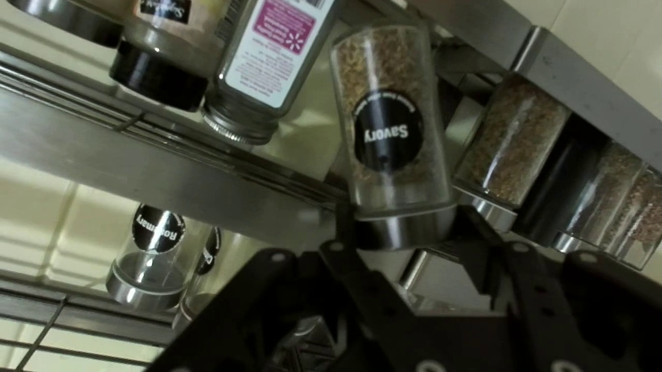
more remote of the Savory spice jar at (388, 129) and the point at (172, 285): point at (172, 285)
